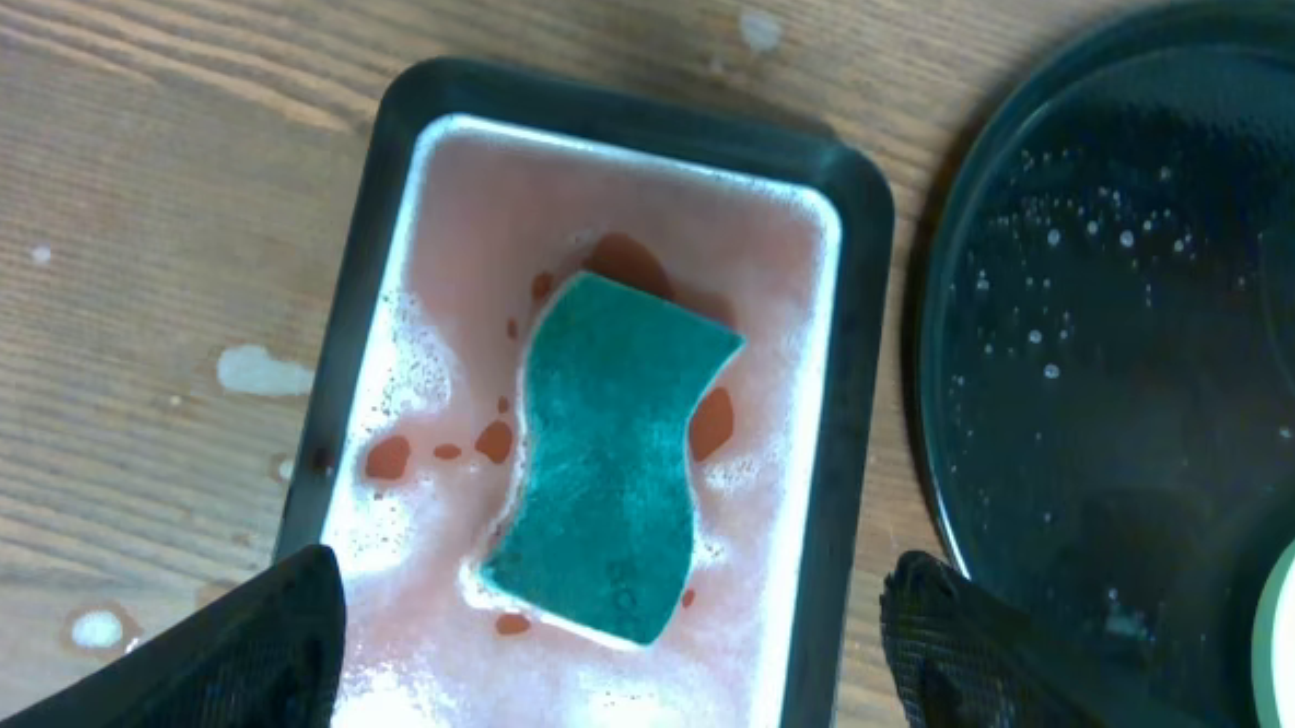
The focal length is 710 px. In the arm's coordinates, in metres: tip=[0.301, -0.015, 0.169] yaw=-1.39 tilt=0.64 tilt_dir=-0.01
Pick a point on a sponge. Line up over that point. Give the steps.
Sponge: at (615, 455)
Going straight down, the gripper lands at: (551, 506)
Error right in the picture ≈ 0.021 m
Error up in the picture ≈ 0.017 m
Picture right, in the arm's axes = (cos(yaw), sin(yaw)) = (cos(-1.39), sin(-1.39)) = (0.180, -0.984)
Picture up, in the arm's axes = (-sin(yaw), cos(yaw)) = (0.984, 0.180)
Move = error right * picture right + error up * picture up = 0.021 * (0.180, -0.984) + 0.017 * (0.984, 0.180) = (0.021, -0.018) m
New position = tip + move = (0.301, -0.015) + (0.021, -0.018) = (0.322, -0.033) m
Distance to move = sqrt(0.021^2 + (-0.018)^2) = 0.028 m
Lined up already (within 0.02 m)? 0.028 >= 0.02, so no
